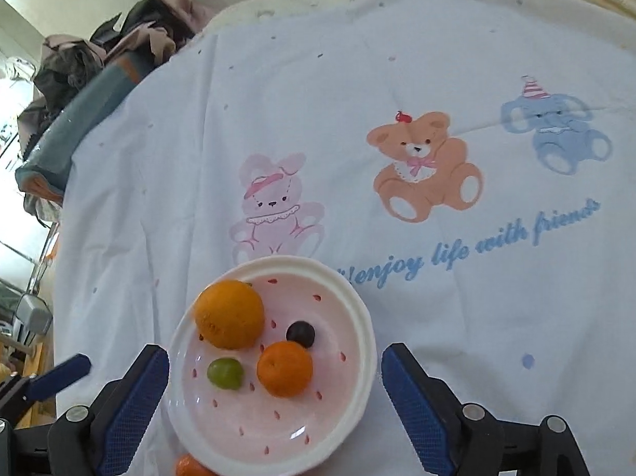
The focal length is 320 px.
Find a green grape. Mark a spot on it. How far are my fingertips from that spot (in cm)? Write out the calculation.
Where the fingertips would meet: pixel (277, 351), depth ~ 12.9 cm
Green grape: pixel (226, 374), depth ~ 26.0 cm
Forward = object depth - fingertip depth = 26.0 - 12.9 = 13.1 cm
Right of the fingertips ~ -4.3 cm
Down from the fingertips ~ 5.8 cm
Distance = sqrt(forward**2 + right**2 + down**2) = sqrt(13.1**2 + (-4.3)**2 + 5.8**2) = 15.0 cm
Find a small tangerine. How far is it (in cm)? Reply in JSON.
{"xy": [284, 367], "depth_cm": 22.9}
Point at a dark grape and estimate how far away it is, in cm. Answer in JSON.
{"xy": [301, 334], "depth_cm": 25.6}
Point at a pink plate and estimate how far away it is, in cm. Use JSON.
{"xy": [329, 432], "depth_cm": 20.1}
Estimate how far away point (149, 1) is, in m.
0.860
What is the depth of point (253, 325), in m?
0.262
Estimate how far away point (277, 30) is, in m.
0.557
